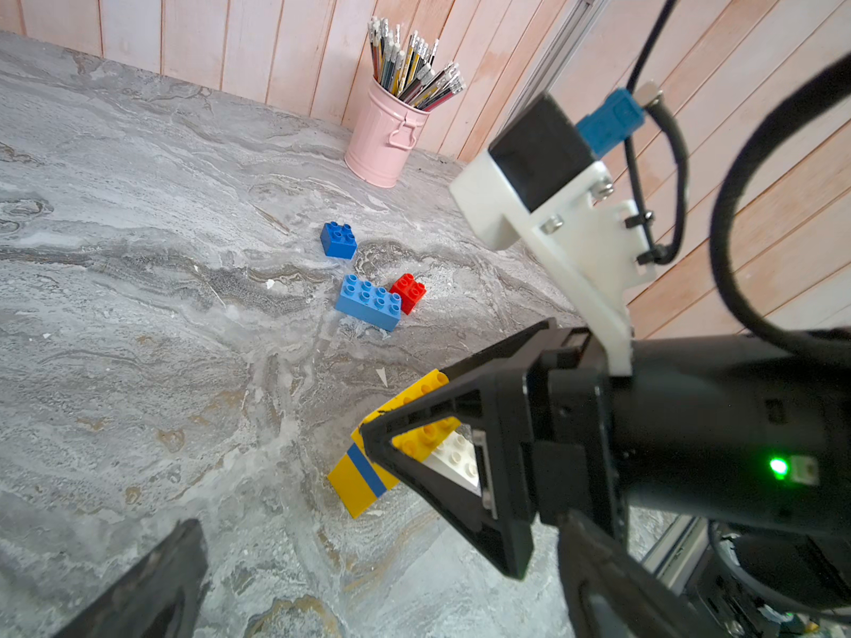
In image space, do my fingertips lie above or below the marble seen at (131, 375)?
Below

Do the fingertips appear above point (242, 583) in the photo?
Yes

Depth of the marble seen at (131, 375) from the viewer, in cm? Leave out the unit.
22.9

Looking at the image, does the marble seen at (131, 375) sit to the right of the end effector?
No

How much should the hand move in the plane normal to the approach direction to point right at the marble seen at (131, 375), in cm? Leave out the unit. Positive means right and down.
[-16.1, 4.2]

